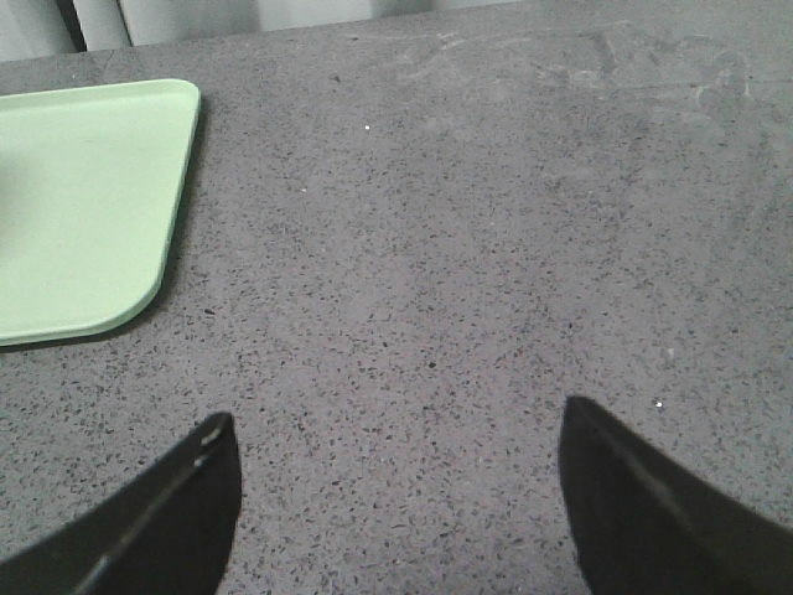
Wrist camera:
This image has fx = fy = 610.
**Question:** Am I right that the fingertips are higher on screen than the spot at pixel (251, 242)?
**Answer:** No.

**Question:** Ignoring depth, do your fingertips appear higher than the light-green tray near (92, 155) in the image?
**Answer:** No.

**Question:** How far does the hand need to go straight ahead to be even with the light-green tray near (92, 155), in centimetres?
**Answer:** 34.5 cm from the fingertips.

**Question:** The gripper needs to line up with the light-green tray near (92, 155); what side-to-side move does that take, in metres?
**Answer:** I'd say 0.221 m to the left.

